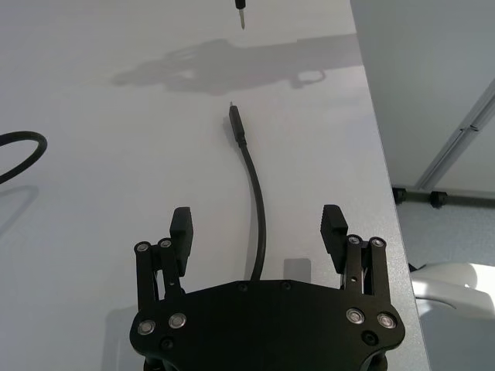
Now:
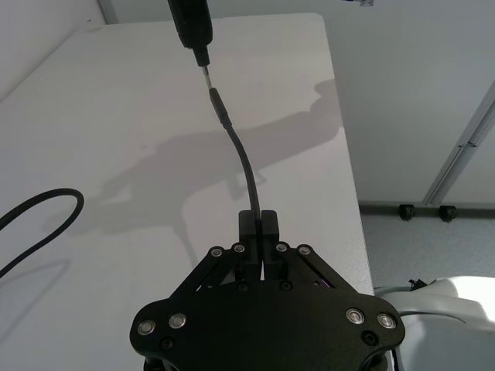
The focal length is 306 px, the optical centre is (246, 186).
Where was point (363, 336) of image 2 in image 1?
on the gripper
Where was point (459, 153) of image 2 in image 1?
[459, 136]
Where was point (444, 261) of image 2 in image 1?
[431, 247]
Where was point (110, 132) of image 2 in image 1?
[85, 67]
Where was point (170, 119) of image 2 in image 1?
[160, 57]
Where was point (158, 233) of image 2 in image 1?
[138, 187]
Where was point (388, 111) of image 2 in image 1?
[394, 86]
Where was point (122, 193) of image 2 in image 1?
[96, 138]
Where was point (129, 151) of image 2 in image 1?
[107, 89]
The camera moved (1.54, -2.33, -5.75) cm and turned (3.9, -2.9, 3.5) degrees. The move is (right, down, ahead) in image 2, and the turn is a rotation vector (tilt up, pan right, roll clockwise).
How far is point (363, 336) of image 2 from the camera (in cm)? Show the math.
In image 1: it moves with the camera, so can't triangulate
Depth ~ 10.5 cm
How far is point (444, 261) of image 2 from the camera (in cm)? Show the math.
In image 1: (431, 247)
Lens distortion: small
Corrected for the turn = (431, 247) rotated by (-3.9, 2.9, -3.5) degrees = (460, 259)
Parallax in x = 460 - 444 = 16 px
Pixels from centre = 460 - 246 = 214 px
Depth = (focal length * move right - pixels from centre * move ahead) / parallax = (306 * 1.54 - 214 * (-5.75)) / 16 = (471.24 - (-1230.5)) / 16 = 1701.74 / 16 = 106.4 cm
